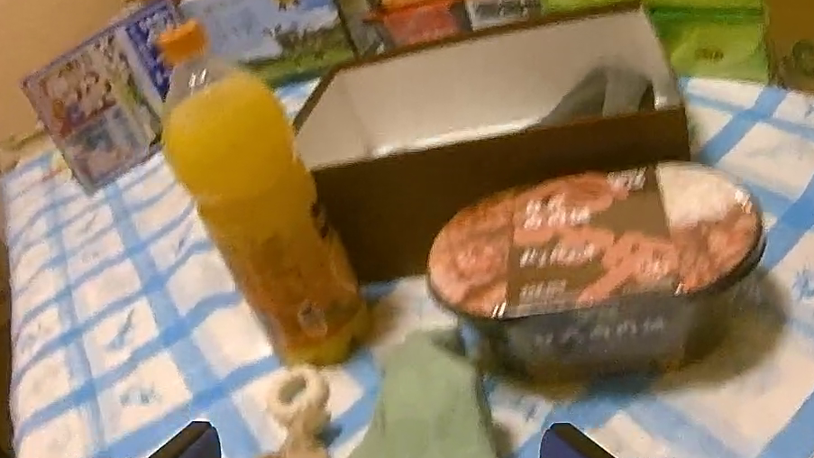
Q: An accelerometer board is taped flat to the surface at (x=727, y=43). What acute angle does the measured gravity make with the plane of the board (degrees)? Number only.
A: 8
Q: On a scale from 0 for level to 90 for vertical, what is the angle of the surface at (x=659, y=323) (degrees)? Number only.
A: 81
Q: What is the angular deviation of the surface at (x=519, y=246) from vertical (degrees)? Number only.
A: 88
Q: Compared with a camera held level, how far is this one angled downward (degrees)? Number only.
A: 33
